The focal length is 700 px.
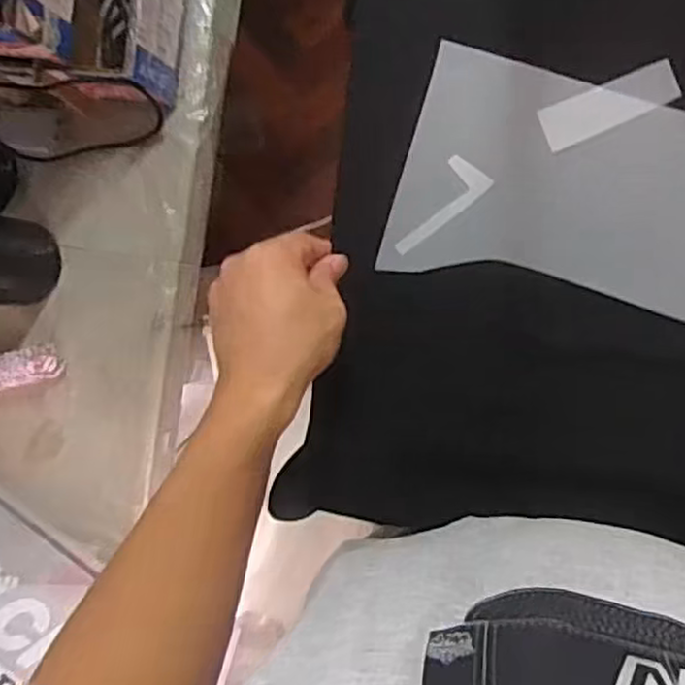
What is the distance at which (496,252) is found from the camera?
0.47 metres

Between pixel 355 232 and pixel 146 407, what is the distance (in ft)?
1.02

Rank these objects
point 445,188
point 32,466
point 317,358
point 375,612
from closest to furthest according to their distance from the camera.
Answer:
1. point 375,612
2. point 317,358
3. point 445,188
4. point 32,466

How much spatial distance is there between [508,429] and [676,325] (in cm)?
13.6

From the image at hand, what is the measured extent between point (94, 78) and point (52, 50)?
0.04 meters

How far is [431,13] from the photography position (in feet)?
1.51

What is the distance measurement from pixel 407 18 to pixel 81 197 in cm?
37.0

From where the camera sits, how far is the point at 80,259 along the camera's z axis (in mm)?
702

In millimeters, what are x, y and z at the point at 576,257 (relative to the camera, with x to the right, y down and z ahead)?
(163, -60, 459)

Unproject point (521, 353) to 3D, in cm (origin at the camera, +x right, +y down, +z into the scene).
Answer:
(12.8, 0.6, 47.7)

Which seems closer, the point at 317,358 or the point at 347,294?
the point at 317,358

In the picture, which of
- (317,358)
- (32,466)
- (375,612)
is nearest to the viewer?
(375,612)

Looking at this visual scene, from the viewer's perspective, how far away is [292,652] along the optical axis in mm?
302

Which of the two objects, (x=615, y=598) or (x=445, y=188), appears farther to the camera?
(x=445, y=188)

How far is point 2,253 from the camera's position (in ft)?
2.40

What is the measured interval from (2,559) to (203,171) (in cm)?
38.4

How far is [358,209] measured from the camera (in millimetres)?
480

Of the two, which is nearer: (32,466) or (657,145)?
(657,145)

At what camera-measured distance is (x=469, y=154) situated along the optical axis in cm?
46.1

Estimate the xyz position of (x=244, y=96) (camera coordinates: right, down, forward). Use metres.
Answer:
(-0.176, -0.486, 1.403)

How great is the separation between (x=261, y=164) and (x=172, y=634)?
47.35 inches

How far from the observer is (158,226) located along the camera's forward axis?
0.68m

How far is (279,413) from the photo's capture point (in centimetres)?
40.8
